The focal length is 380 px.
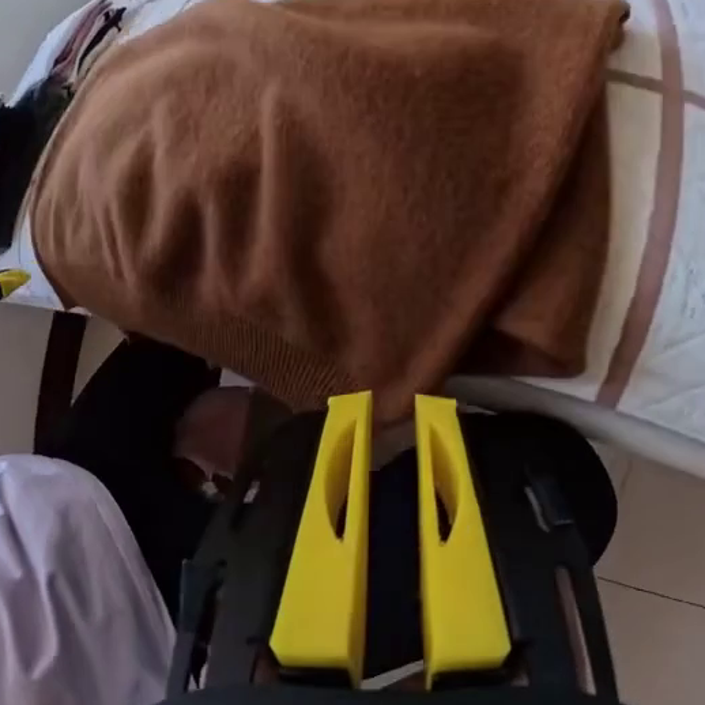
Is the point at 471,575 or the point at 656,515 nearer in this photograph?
the point at 471,575

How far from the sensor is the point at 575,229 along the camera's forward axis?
146 millimetres

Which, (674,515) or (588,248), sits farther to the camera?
(674,515)

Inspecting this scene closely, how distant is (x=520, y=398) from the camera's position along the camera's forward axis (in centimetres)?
20.4

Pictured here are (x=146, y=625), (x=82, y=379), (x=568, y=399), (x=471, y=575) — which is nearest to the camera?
(x=471, y=575)

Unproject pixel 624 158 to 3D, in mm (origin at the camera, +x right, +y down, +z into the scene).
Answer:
(119, -99, 141)

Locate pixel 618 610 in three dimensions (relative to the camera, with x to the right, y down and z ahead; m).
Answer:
(0.499, 0.459, 0.481)

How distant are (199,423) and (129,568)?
0.949ft

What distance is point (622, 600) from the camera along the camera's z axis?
19.01 inches

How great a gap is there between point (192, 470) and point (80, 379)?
1195mm

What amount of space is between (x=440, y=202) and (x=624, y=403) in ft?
0.431

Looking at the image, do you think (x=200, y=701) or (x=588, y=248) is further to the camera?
(x=588, y=248)

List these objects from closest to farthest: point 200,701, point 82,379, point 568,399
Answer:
1. point 200,701
2. point 568,399
3. point 82,379

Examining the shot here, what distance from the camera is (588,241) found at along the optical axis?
0.475 feet

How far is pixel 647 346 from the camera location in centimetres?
14.2

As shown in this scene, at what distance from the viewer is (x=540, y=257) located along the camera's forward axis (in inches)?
6.00

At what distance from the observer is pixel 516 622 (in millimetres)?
51

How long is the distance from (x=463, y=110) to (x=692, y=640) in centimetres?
91.6

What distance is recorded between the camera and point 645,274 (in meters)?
0.137

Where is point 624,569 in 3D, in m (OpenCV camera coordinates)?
(0.500, 0.375, 0.500)

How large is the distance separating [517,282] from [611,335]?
0.169 ft

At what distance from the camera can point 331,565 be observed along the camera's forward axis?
6.6 cm

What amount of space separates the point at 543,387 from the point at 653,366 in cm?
6.1
